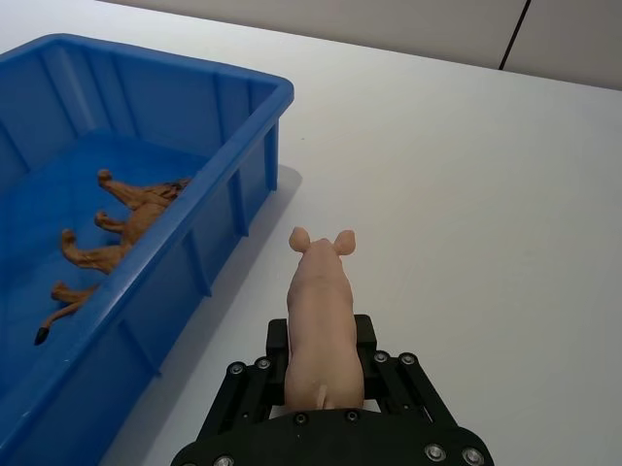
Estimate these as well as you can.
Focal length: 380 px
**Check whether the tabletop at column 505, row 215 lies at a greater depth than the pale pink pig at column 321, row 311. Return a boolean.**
True

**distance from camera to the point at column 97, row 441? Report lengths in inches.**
It's roughly 5.6 inches from the lens.

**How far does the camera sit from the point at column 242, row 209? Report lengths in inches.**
I'd estimate 8.6 inches.

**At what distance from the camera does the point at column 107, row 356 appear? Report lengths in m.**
Its depth is about 0.131 meters.

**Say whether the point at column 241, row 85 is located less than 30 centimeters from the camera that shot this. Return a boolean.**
True

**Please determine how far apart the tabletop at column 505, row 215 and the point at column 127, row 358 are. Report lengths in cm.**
Straight line: 24.8 centimeters.

